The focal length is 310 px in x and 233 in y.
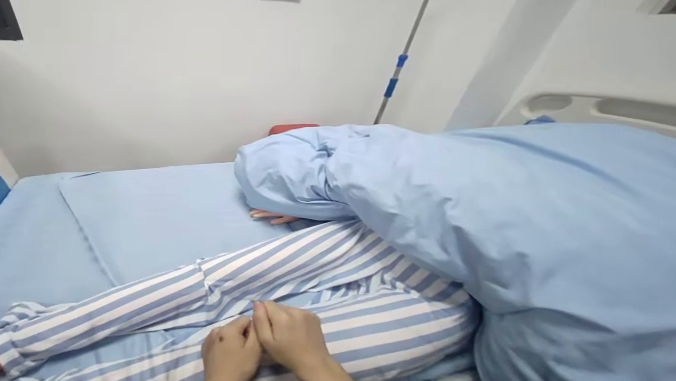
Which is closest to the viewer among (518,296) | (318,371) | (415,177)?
(318,371)

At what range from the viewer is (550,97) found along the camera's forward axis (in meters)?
1.65

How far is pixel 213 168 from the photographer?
3.297 feet

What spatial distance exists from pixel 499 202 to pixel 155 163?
128.7 centimetres

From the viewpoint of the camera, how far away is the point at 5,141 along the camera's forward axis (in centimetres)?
97.0

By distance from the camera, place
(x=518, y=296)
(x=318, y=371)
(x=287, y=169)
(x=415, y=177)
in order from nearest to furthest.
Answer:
(x=318, y=371), (x=518, y=296), (x=415, y=177), (x=287, y=169)

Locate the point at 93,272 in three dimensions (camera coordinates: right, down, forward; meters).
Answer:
(-0.494, 0.226, 0.531)

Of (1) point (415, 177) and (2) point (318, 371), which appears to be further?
(1) point (415, 177)

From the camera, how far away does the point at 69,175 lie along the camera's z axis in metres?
0.78

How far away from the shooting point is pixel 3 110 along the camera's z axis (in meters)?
0.90

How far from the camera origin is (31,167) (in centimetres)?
105.2

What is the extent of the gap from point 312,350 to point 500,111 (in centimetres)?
170.0

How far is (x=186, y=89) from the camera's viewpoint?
3.847ft

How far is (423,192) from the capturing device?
55.1cm

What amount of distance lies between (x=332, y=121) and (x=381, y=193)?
1.16m

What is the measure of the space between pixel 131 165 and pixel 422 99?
1424 mm

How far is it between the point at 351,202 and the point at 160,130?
41.41 inches

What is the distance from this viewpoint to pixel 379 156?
63.6 cm

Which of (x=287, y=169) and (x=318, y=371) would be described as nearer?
(x=318, y=371)

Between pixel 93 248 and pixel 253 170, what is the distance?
0.44 metres

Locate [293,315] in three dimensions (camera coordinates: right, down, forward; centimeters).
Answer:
(-5.8, 20.5, 39.7)

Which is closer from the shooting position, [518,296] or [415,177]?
[518,296]

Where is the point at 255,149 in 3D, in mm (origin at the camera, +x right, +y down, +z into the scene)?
(-211, -138, 764)
